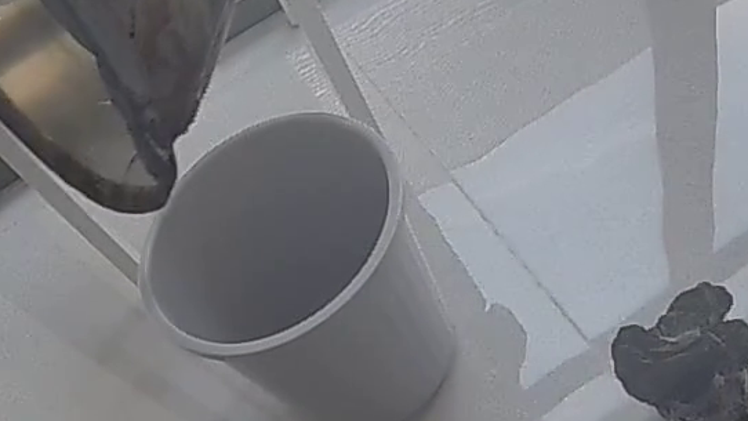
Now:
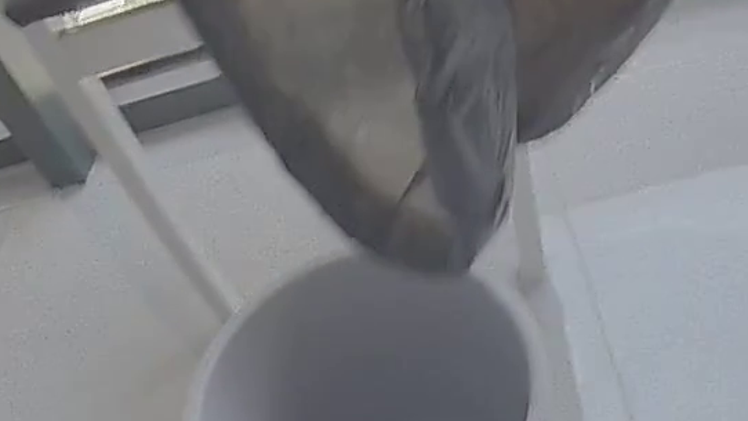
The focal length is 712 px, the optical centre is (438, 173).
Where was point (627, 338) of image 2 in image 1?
[472, 173]
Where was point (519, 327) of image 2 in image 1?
[368, 134]
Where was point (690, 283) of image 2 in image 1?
[508, 118]
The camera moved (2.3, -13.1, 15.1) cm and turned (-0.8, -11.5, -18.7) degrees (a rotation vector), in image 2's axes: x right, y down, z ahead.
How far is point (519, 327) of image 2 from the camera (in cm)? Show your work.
Match in image 1: (368, 134)
Lens distortion: small
Corrected for the turn = (368, 134) rotated by (0.8, 11.5, 18.7) degrees = (527, 127)
Parallax in y = 127 - 327 = -200 px
Pixels from centre = 127 - 173 = -46 px
Depth = (focal length · move down - pixels from centre · move ahead) / parallax = (712 · (-13.1) - (-46) · 15.1) / (-200) = (-9327.2 - (-694.6)) / (-200) = -8632.6 / (-200) = 43.2 cm
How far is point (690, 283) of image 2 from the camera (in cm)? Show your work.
Match in image 1: (508, 118)
Lens distortion: too large to triangulate
Depth ≈ 69.6 cm
